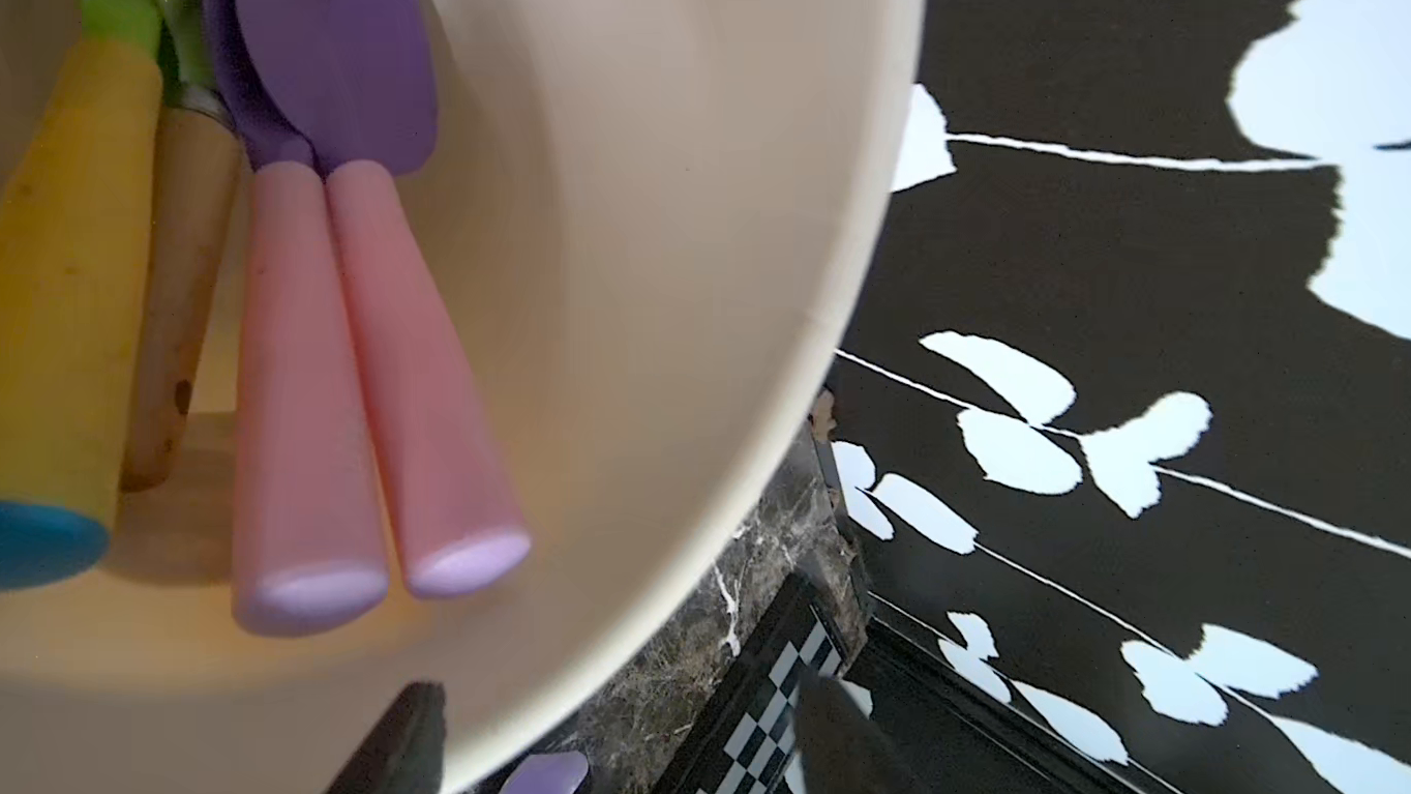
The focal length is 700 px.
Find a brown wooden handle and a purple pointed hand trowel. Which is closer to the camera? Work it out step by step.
Brown wooden handle: pixel (197, 162), depth ≈ 16.1 cm
Purple pointed hand trowel: pixel (541, 787), depth ≈ 42.9 cm
Compare the depths: 16.1 < 42.9
Answer: brown wooden handle
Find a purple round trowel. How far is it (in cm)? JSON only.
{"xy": [328, 10], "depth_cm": 19.0}
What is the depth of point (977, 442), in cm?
50.0
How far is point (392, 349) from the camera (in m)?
0.148
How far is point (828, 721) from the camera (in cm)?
8.8
